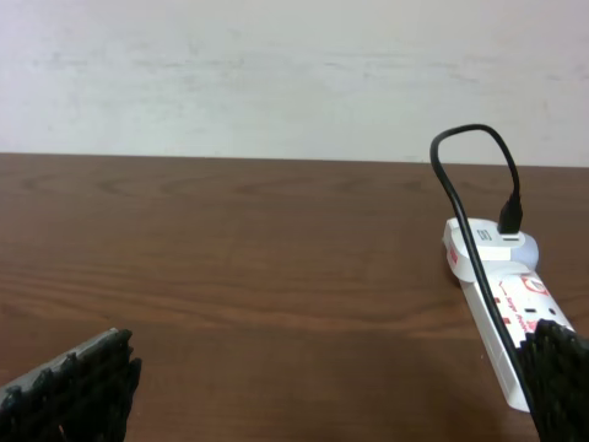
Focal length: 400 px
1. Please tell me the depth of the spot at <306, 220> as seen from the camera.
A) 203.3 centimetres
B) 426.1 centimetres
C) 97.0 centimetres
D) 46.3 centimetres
D)
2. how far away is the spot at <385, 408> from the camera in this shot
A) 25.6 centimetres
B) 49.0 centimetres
A)
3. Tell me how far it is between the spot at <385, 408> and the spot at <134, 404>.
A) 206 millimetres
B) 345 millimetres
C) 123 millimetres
A)
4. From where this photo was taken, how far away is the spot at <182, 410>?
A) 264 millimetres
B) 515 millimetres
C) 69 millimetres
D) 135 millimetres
A)
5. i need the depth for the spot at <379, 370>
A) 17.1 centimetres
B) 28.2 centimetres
B)
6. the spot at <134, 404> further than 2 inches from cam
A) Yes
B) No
A)
